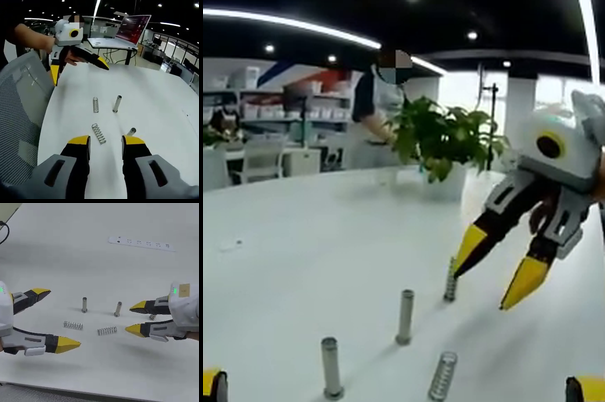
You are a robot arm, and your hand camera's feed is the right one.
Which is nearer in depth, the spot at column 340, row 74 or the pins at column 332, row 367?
the pins at column 332, row 367
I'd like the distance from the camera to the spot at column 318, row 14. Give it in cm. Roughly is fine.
389 cm
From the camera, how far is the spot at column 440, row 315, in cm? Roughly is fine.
32 cm
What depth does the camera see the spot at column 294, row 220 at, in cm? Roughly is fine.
63 cm
